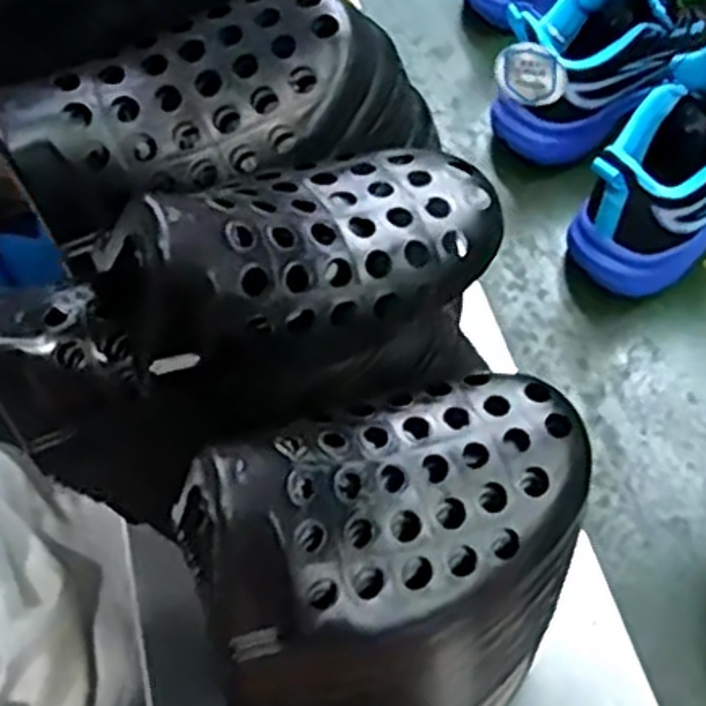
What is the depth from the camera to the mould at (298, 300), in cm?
35.0
